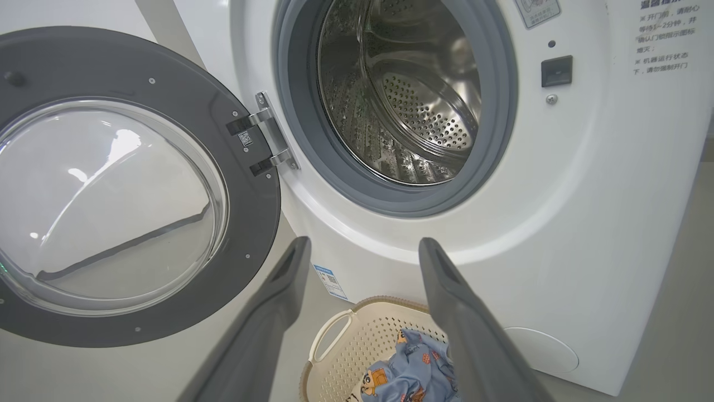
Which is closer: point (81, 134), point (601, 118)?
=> In the comparison between point (81, 134) and point (601, 118), the closer to the camera is point (601, 118).
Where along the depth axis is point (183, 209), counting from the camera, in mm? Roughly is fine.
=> Seen from the camera, point (183, 209) lies at a depth of 429 millimetres.
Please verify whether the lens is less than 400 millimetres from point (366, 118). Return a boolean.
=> False
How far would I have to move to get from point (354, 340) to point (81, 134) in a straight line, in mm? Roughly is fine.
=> Between point (354, 340) and point (81, 134), the distance is 519 millimetres.
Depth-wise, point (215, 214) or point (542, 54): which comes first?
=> For point (215, 214) versus point (542, 54), closer to the camera is point (542, 54).
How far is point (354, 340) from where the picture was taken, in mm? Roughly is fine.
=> Measured from the camera, point (354, 340) is 520 millimetres away.
